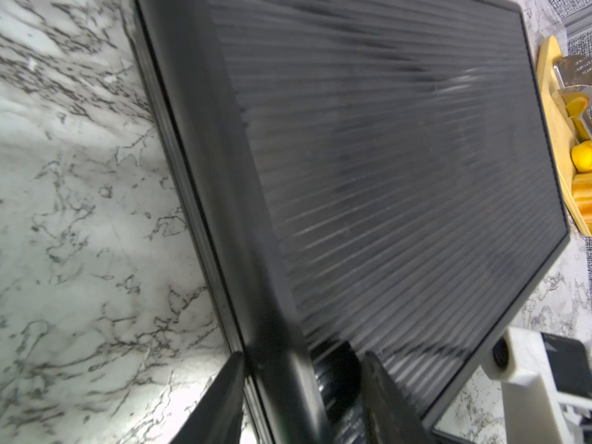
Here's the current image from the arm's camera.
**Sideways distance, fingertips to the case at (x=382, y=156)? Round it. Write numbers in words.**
four centimetres to the right

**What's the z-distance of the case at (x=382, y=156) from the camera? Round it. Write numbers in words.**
eleven centimetres

